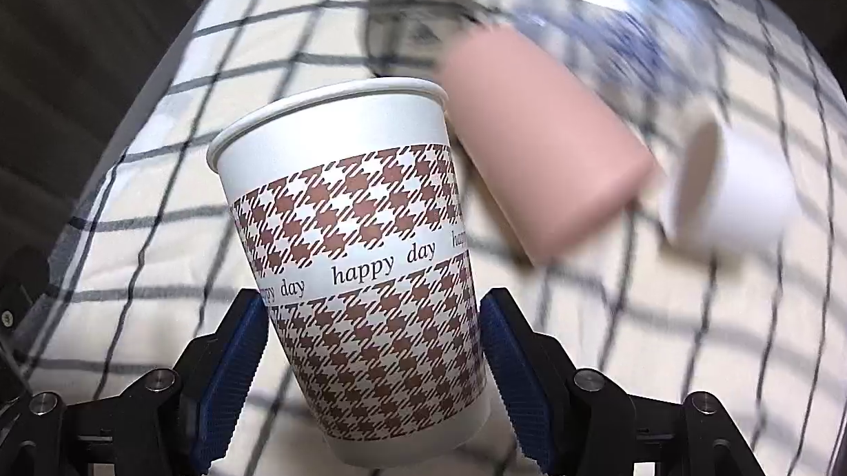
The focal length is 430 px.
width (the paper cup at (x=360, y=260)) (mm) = 52
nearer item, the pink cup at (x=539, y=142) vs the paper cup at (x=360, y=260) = paper cup
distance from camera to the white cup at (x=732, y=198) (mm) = 138
